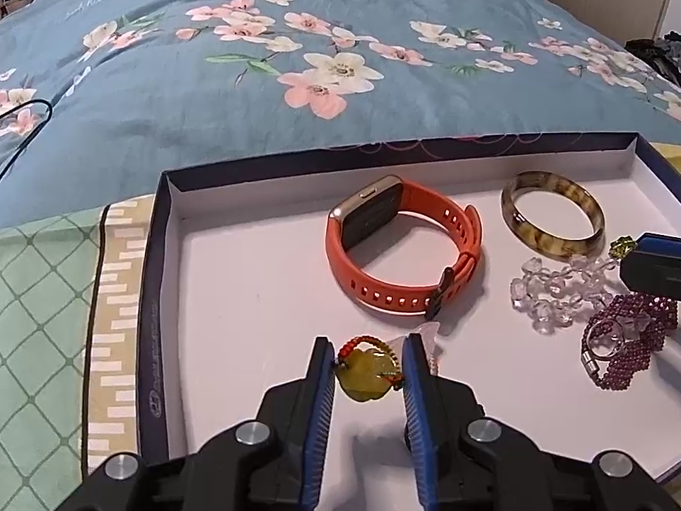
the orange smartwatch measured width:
6.4 cm
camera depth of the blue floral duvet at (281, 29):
54.6 cm
